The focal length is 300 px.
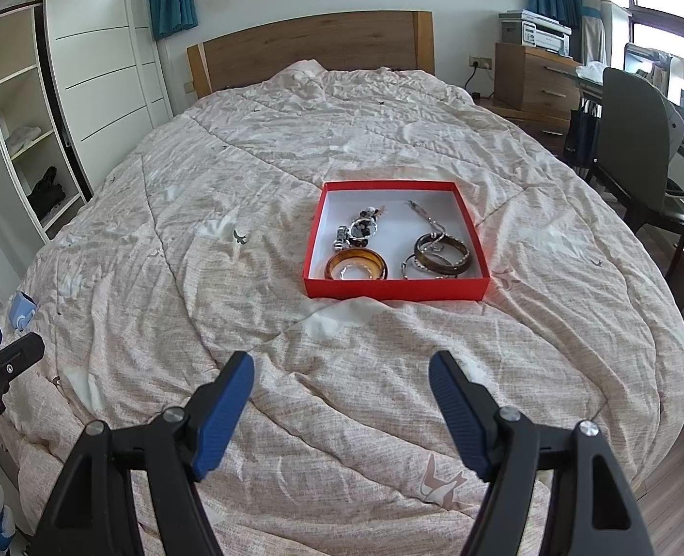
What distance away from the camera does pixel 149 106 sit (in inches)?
54.14

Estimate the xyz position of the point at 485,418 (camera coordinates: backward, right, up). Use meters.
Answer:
(-0.068, 0.039, -0.038)

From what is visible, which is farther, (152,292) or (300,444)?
(152,292)

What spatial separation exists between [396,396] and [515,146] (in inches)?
25.90

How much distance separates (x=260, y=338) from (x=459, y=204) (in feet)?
1.067

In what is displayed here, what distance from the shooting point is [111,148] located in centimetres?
110.4

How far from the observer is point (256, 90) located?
4.080 feet

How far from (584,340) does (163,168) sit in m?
1.042

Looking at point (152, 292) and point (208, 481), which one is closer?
point (208, 481)

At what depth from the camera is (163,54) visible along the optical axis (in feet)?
4.420

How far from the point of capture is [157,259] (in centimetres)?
41.4

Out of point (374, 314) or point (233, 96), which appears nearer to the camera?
point (374, 314)

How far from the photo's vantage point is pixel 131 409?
239 millimetres

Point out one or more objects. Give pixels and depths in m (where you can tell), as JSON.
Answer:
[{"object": "chain", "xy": [426, 216]}, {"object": "red box", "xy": [396, 286], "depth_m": 0.305}, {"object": "amber bangle", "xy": [356, 259]}, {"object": "dark bangle", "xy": [443, 250]}]

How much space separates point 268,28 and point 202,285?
182.2 centimetres

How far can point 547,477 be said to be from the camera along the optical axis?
0.543 feet

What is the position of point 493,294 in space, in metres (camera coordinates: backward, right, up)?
(-0.311, 0.174, -0.019)

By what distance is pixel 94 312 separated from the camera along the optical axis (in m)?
0.348
